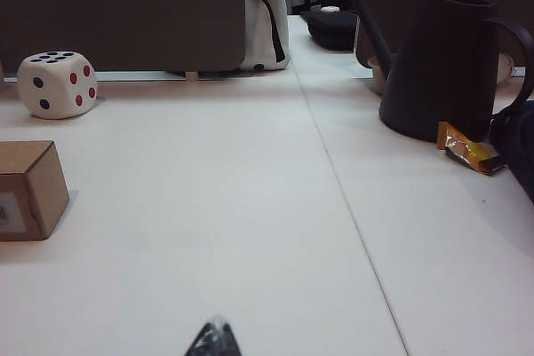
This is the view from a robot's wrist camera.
distance from fingertips to the box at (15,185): 29.7 centimetres
